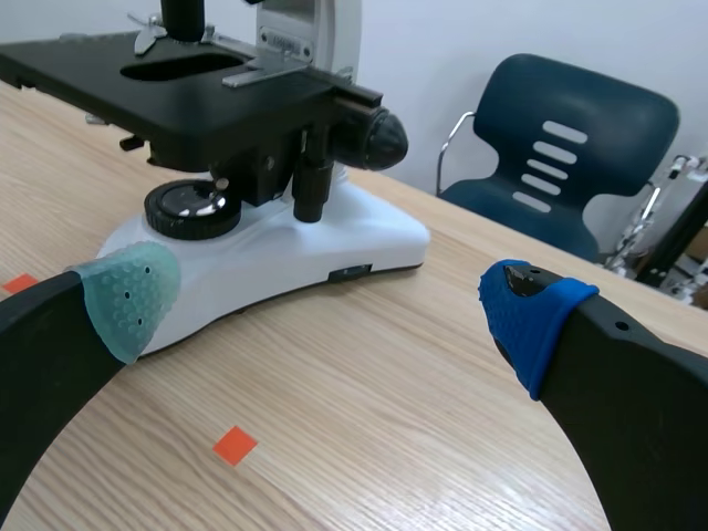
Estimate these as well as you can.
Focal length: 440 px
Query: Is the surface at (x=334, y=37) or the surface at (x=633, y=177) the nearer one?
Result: the surface at (x=334, y=37)
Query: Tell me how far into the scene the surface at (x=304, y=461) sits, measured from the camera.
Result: 10.2in
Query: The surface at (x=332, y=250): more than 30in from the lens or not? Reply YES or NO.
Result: NO
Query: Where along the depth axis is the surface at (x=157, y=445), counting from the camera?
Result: 9.9in
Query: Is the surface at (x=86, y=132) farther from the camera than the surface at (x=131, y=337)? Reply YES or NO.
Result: YES
